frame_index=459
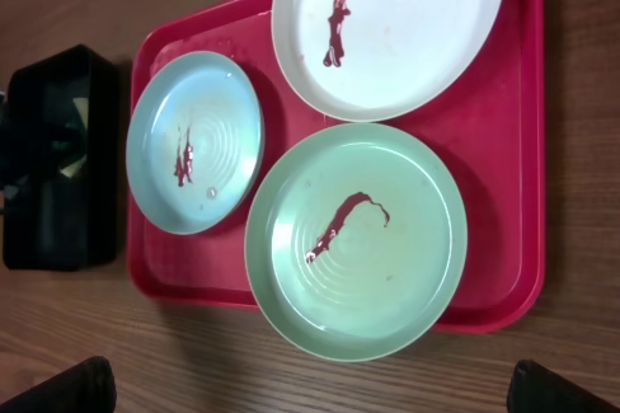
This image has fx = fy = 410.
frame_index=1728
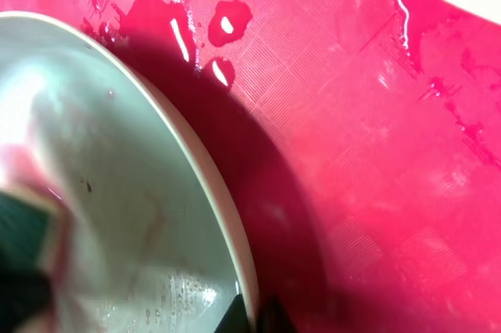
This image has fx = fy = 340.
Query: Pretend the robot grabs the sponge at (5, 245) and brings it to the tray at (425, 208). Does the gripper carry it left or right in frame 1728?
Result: right
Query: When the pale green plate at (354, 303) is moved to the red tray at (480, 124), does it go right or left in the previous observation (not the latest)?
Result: right
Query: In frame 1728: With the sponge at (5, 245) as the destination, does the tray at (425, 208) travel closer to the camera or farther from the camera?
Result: farther
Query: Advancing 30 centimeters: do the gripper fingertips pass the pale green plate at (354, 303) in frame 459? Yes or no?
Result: yes
